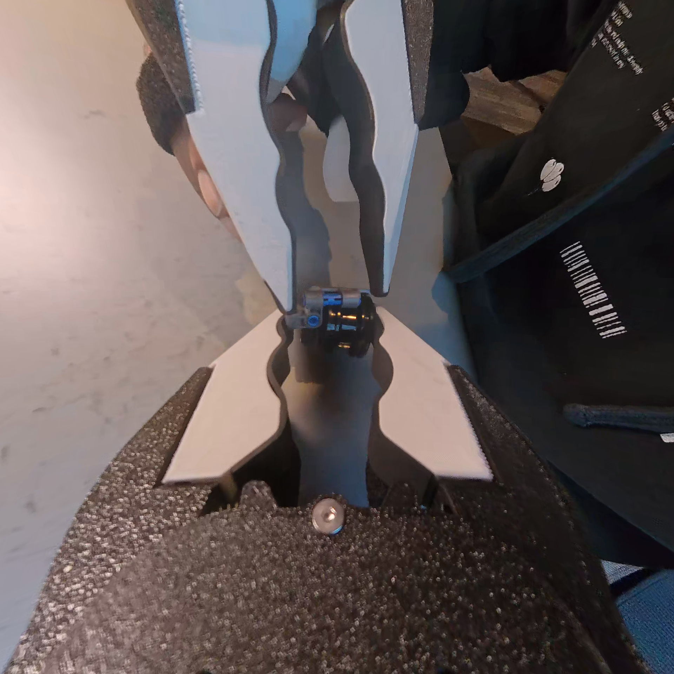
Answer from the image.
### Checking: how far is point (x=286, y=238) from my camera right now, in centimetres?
9.4 centimetres

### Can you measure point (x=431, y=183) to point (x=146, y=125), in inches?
8.0 inches

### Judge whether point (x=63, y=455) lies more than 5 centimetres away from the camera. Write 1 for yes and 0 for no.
1

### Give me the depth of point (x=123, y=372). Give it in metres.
0.130 metres

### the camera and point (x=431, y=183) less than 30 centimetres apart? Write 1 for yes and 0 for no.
1

